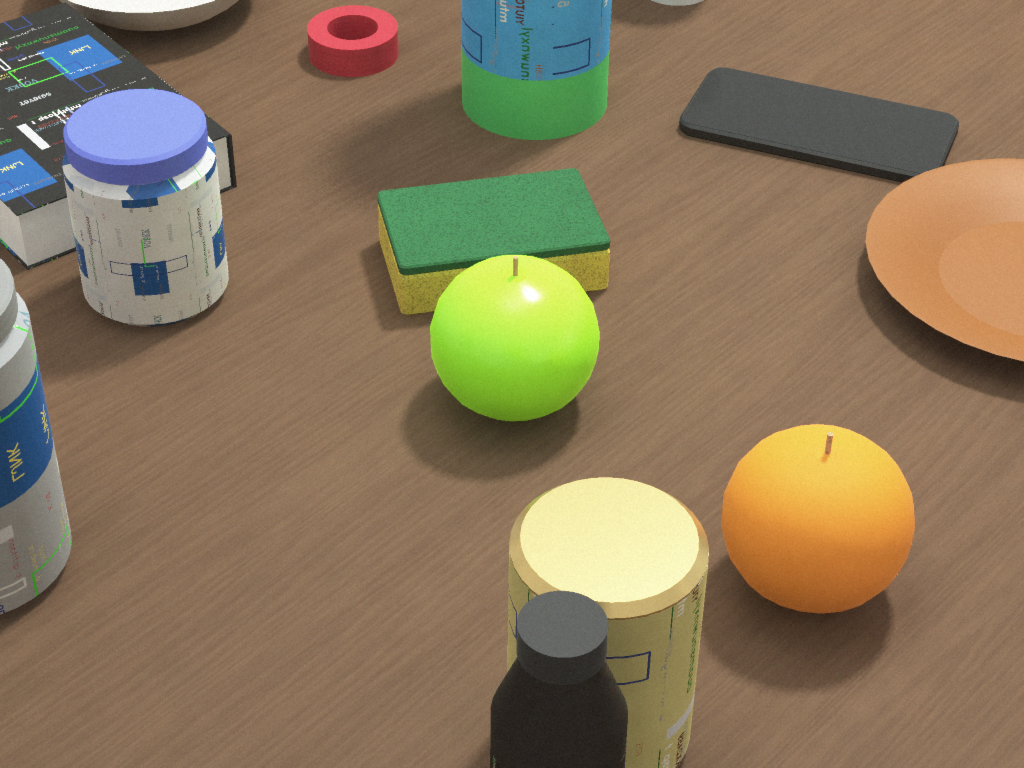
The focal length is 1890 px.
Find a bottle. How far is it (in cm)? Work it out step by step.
Location: (559, 691)
Opposite edges: (503, 679), (614, 679)
Apparent span = 614 − 503 = 111 px
True span ≈ 3.7 cm
Distance from the camera = focal length × true span ÷ apparent span = 1890 × 3.7 ÷ 111 = 63.0 cm
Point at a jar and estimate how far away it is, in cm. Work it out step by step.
Location: (145, 207)
Opposite edges: (127, 90), (166, 324)
Apparent span = √((166 − 127)² + (324 − 90)²) = 237 px
True span ≈ 11.9 cm
Distance from the camera = focal length × true span ÷ apparent span = 1890 × 11.9 ÷ 237 = 94.9 cm
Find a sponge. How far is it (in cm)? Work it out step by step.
Location: (487, 227)
Opposite edges: (384, 254), (603, 225)
Apparent span = √((603 − 384)² + (254 − 225)²) = 221 px
True span ≈ 11.6 cm
Distance from the camera = focal length × true span ÷ apparent span = 1890 × 11.6 ÷ 221 = 99.2 cm
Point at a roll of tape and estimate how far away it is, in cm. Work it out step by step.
Location: (353, 41)
Opposite edges: (308, 43), (397, 39)
Apparent span = √((397 − 308)² + (43 − 39)²) = 89 px
True span ≈ 5.5 cm
Distance from the camera = focal length × true span ÷ apparent span = 1890 × 5.5 ÷ 89 = 116.8 cm
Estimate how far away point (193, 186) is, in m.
0.929
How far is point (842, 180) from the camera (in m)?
1.084
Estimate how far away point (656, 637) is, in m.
0.685
